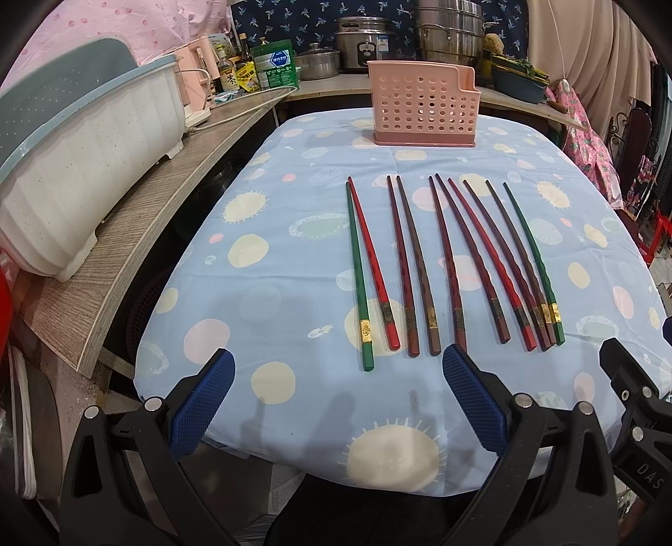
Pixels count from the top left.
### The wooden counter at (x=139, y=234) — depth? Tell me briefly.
In camera coordinates, the wooden counter at (x=139, y=234) has a depth of 8.7 in.

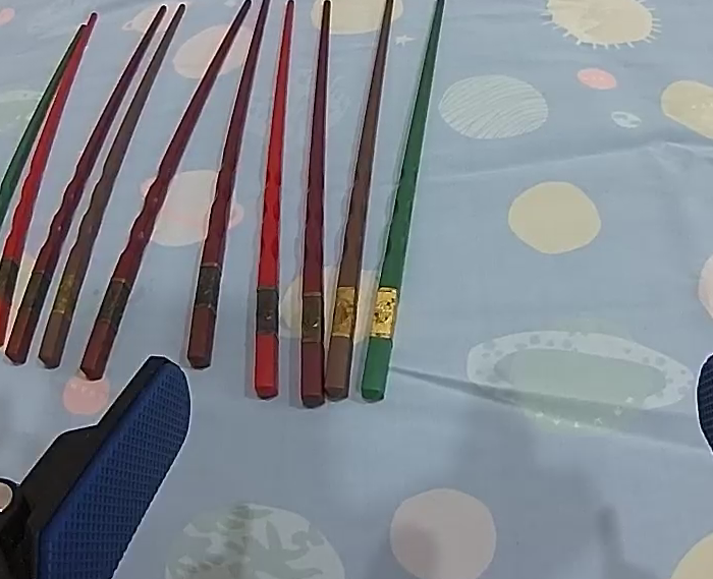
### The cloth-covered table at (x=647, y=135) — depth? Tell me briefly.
In camera coordinates, the cloth-covered table at (x=647, y=135) has a depth of 10.0 in.

